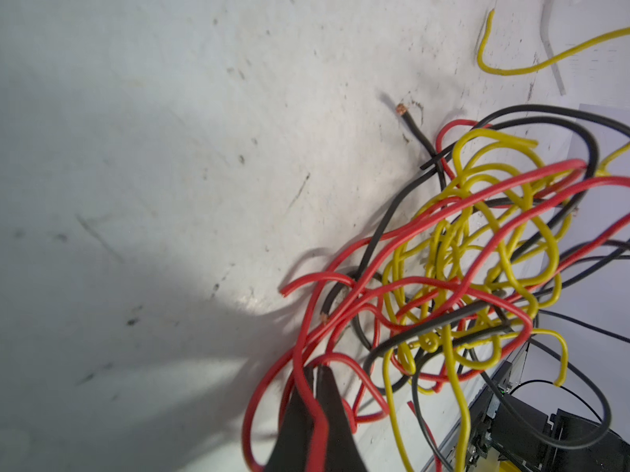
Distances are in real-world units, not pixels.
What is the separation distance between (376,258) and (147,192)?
73 millimetres

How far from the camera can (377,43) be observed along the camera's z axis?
0.099 metres

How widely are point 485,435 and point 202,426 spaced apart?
420 mm

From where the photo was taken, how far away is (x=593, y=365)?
533 millimetres

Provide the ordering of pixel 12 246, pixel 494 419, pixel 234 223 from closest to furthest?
pixel 12 246
pixel 234 223
pixel 494 419

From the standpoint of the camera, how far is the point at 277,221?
0.086 metres

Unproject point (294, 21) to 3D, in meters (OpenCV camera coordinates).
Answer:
(-0.006, -0.057, 0.075)

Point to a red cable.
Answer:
(320, 429)

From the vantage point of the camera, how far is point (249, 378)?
0.092m

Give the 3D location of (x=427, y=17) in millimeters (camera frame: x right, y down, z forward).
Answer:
(50, -91, 117)

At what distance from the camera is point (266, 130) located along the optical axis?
7.6 centimetres

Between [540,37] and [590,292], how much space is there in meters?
0.526

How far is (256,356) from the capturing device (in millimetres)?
92

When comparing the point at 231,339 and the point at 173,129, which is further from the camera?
the point at 231,339

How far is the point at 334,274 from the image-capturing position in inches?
3.96

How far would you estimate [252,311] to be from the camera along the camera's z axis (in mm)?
87

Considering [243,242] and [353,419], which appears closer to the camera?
[243,242]

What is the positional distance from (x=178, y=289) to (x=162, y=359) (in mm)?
18
